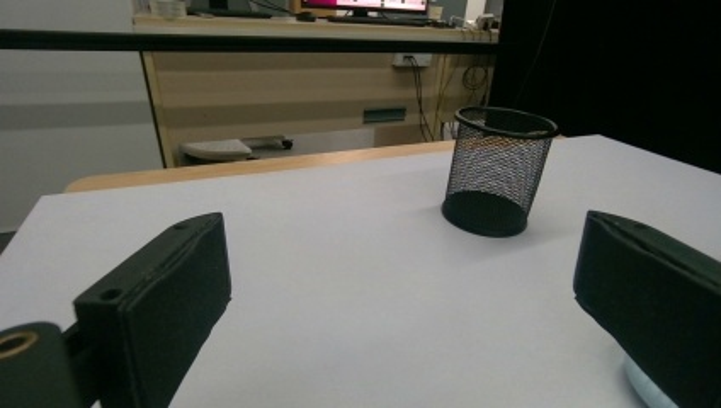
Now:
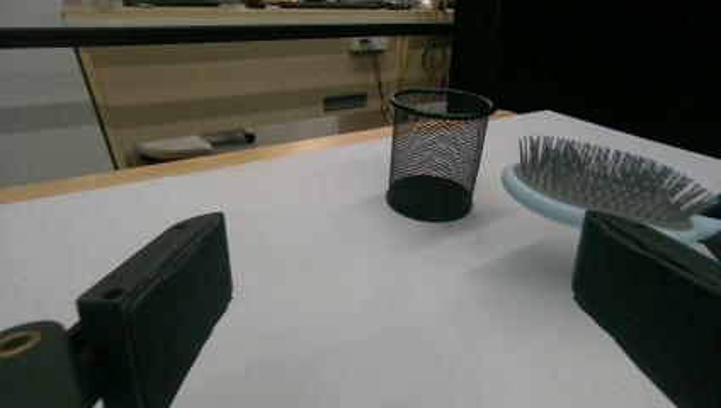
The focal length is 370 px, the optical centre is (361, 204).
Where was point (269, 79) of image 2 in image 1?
[313, 89]
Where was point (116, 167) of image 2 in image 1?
[165, 165]
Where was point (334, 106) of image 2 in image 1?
[373, 118]
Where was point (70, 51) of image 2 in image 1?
[136, 55]
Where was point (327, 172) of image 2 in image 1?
[381, 182]
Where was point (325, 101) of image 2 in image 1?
[365, 113]
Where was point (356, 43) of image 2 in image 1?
[399, 58]
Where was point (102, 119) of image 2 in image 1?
[157, 119]
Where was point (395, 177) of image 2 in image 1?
[452, 191]
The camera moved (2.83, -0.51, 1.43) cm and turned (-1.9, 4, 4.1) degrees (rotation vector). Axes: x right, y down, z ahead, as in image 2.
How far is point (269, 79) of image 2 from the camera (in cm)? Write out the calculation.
Same point in image 1: (313, 89)
Lens distortion: small
Corrected for the turn = (313, 89) rotated by (1.9, -4, -4.1) degrees = (277, 79)
Parallax in x = 277 − 269 = 8 px, too small to triangulate
Depth by eye ≈ 142.3 cm
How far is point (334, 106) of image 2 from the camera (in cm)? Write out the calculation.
Same point in image 1: (373, 118)
Lens distortion: small
Corrected for the turn = (373, 118) rotated by (1.9, -4, -4.1) degrees = (340, 105)
Parallax in x = 340 − 334 = 6 px, too small to triangulate
Depth by eye ≈ 162.1 cm
